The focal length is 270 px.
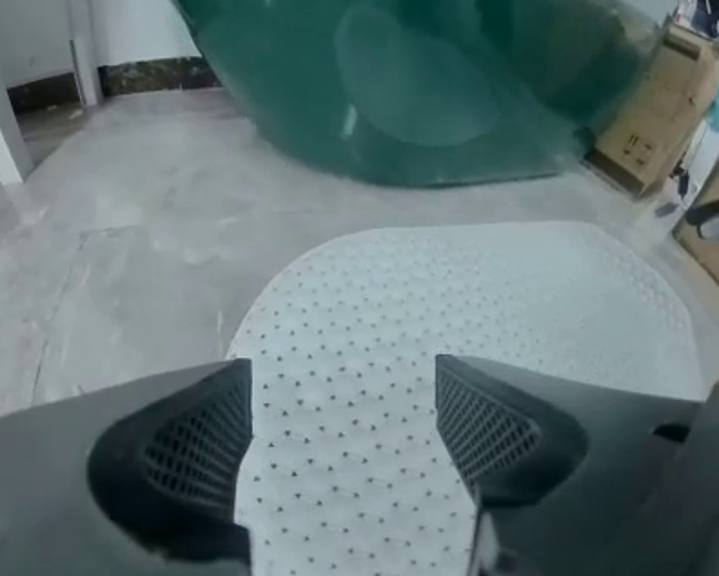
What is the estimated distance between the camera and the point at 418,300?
271 mm

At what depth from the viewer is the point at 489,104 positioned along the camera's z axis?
285 mm

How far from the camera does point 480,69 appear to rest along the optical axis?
233mm

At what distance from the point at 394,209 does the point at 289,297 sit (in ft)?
0.648

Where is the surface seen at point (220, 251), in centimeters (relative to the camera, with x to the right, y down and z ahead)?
(-14.5, -3.4, 26.4)

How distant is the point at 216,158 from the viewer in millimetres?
366

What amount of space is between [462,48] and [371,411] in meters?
0.345

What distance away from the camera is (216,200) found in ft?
1.011

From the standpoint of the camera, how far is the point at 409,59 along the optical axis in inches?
8.15

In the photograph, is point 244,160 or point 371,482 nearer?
point 371,482

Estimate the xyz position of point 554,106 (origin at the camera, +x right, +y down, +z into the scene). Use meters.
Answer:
(0.324, -0.274, 0.327)

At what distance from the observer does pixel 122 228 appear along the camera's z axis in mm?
252

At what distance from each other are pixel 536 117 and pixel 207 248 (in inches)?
19.80

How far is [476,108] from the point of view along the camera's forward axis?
28.4cm

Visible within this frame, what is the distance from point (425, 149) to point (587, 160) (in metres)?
0.810

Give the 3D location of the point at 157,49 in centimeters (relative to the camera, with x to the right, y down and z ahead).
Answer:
(-54.3, -60.3, 43.8)

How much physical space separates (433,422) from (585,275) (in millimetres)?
326

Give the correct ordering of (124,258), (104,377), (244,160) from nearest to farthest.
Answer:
1. (104,377)
2. (124,258)
3. (244,160)

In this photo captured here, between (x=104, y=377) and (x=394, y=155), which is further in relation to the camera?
(x=394, y=155)

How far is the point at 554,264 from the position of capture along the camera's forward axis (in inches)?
13.63

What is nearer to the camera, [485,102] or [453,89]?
[453,89]

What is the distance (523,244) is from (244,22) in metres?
0.443

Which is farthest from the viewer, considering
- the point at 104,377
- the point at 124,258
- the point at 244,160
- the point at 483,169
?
the point at 483,169
